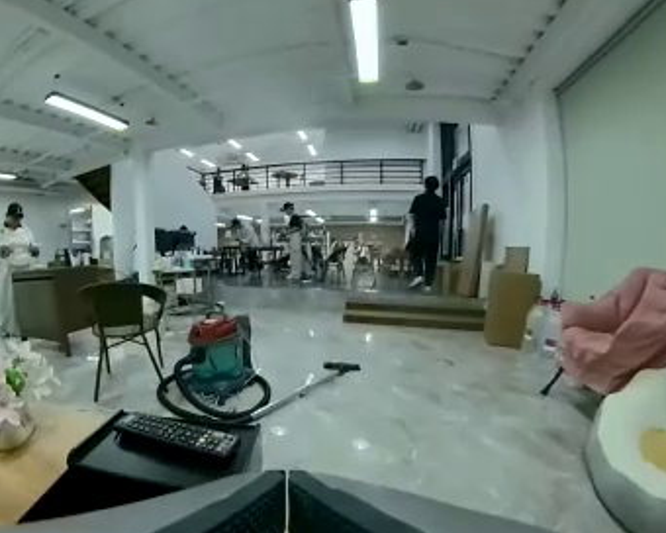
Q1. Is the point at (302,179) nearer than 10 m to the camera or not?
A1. Yes

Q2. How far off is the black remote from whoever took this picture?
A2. 0.31 m

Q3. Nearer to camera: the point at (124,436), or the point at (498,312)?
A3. The point at (124,436)

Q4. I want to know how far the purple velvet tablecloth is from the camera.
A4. This image doesn't seem to have a purple velvet tablecloth in it.

